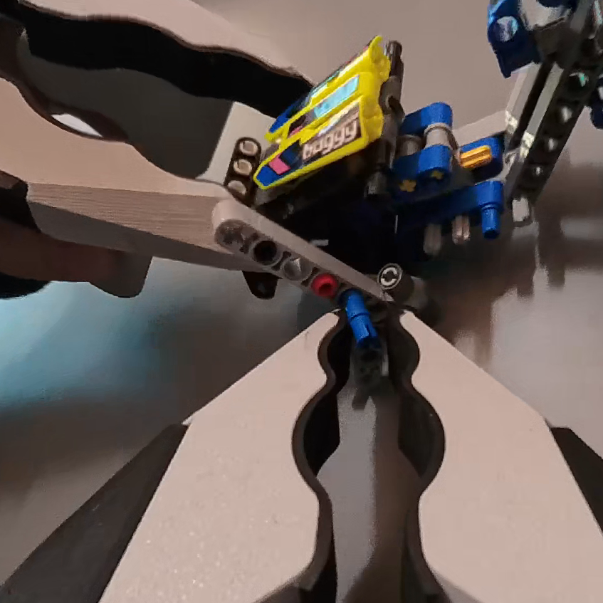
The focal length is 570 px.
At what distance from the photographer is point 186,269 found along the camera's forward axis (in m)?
0.240

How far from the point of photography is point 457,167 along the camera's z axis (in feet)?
0.454

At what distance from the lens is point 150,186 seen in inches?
5.64

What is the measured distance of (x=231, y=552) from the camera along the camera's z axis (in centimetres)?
7.1

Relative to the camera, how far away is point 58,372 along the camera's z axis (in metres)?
0.255
